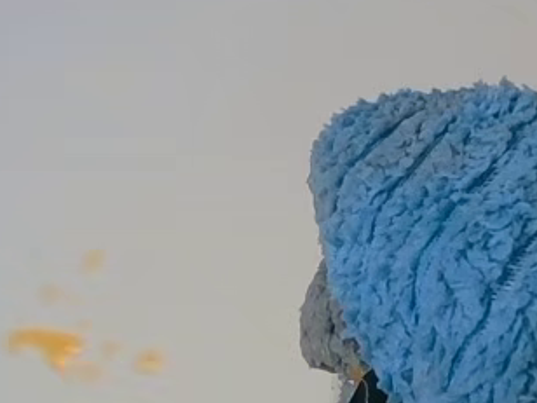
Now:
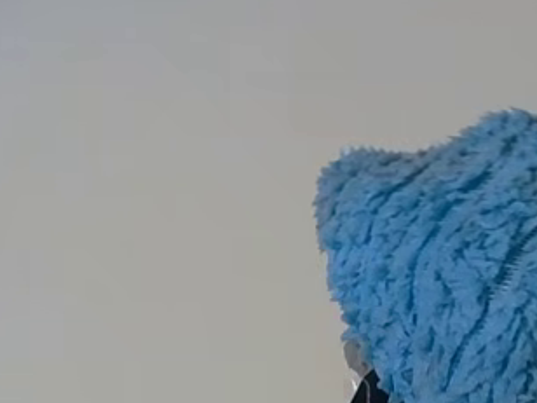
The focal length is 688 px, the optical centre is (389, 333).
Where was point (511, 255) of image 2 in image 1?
moved
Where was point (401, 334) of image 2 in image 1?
moved
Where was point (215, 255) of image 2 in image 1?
[49, 121]
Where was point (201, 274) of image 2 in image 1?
[38, 141]
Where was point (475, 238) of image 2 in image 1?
moved
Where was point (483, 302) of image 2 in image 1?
moved
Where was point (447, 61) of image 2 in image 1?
out of view
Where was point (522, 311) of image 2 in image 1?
moved
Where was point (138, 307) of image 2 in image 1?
out of view
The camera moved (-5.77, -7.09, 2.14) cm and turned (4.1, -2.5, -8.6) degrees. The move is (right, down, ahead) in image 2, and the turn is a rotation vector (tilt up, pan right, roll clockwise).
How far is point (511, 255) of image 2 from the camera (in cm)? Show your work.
Same point in image 1: it moved, so can't triangulate
Estimated depth ≈ 9.2 cm
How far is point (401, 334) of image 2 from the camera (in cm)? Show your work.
Same point in image 1: it moved, so can't triangulate
Estimated depth ≈ 9.7 cm
